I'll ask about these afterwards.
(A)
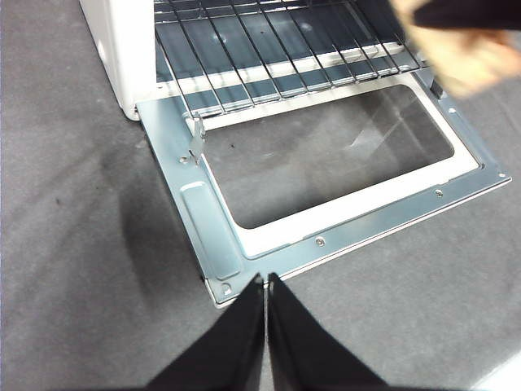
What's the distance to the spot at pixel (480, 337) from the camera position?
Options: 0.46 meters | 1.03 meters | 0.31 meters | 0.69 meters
0.31 meters
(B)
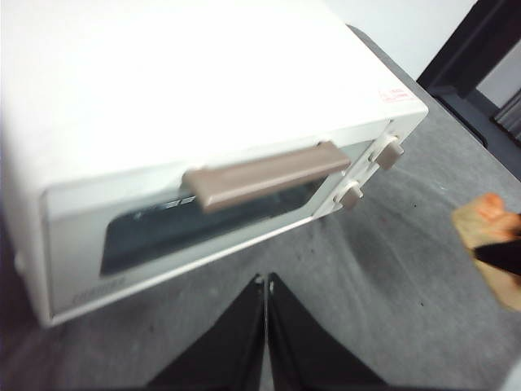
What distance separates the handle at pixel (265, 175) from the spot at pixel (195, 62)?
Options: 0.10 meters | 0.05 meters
0.10 meters
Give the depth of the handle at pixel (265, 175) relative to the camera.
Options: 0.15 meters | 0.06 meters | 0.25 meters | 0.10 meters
0.25 meters
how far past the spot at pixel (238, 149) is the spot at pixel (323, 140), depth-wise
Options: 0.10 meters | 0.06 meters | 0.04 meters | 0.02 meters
0.06 meters
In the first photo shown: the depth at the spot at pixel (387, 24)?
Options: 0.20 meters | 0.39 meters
0.39 meters
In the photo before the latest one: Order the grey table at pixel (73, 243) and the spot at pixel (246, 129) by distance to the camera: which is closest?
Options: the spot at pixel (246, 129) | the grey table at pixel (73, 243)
the grey table at pixel (73, 243)
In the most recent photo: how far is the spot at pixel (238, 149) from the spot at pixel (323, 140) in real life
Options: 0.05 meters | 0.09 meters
0.09 meters
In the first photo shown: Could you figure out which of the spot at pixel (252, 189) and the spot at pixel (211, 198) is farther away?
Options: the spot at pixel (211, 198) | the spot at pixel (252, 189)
the spot at pixel (252, 189)
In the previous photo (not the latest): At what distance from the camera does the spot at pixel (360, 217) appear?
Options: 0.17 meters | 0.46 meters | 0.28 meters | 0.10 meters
0.28 meters
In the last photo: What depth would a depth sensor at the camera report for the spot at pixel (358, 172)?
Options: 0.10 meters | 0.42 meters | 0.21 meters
0.42 meters
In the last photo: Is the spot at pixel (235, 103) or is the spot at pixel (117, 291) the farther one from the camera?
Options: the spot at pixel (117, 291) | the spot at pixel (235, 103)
the spot at pixel (117, 291)
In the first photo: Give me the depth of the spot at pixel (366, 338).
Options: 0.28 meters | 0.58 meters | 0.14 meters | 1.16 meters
0.28 meters
